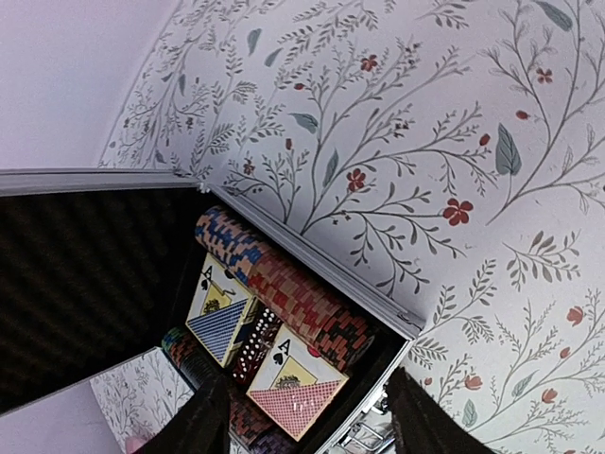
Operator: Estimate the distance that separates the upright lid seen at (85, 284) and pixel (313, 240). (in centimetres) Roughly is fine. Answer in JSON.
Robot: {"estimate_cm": 19}
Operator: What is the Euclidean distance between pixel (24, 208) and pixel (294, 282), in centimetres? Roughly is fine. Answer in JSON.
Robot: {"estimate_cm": 18}
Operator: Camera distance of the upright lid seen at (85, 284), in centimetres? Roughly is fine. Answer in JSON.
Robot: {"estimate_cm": 22}
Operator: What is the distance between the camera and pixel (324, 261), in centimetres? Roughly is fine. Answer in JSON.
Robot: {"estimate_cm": 22}
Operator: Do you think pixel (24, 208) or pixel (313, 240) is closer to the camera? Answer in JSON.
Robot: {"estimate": "pixel (24, 208)"}
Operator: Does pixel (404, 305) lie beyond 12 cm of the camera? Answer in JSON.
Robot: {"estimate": true}
